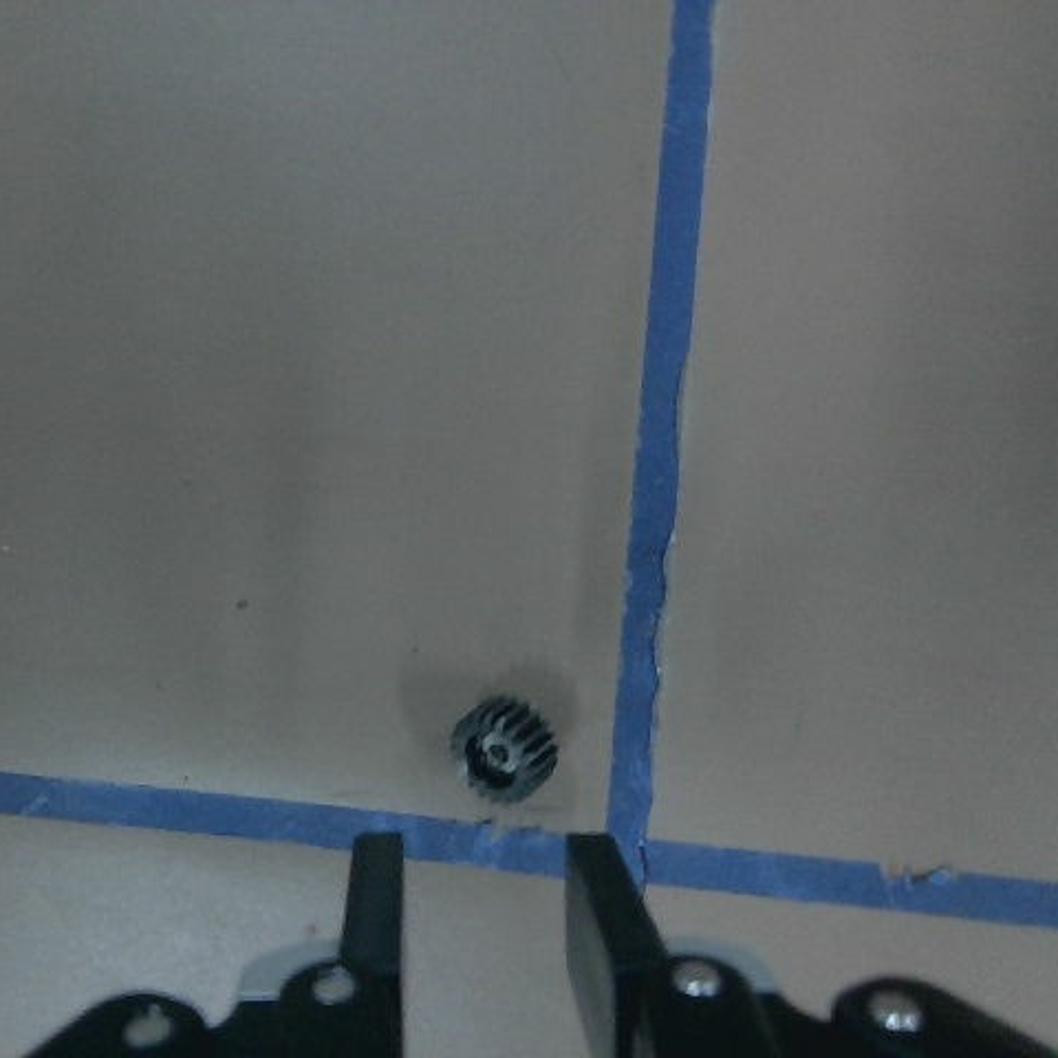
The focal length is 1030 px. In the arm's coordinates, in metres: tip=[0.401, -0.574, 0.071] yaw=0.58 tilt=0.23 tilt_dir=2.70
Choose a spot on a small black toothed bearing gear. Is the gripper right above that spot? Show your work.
Small black toothed bearing gear: at (503, 743)
Spot straight below the gripper: (502, 809)
Error right in the picture ≈ 0.000 m
Error up in the picture ≈ 0.015 m
Picture right, in the arm's axes = (cos(yaw), sin(yaw)) = (cos(0.58), sin(0.58)) = (0.836, 0.548)
Picture up, in the arm's axes = (-sin(yaw), cos(yaw)) = (-0.548, 0.836)
Move = error right × picture right + error up × picture up = 0.000 × (0.836, 0.548) + 0.015 × (-0.548, 0.836) = (-0.008, 0.013) m
Goal = tip + move = (0.401, -0.574) + (-0.008, 0.013) = (0.393, -0.561) m
Distance to move = √((-0.008)² + 0.013²) = 0.015 m
Lined up (within 0.02 m)? 0.015 < 0.02, so yes
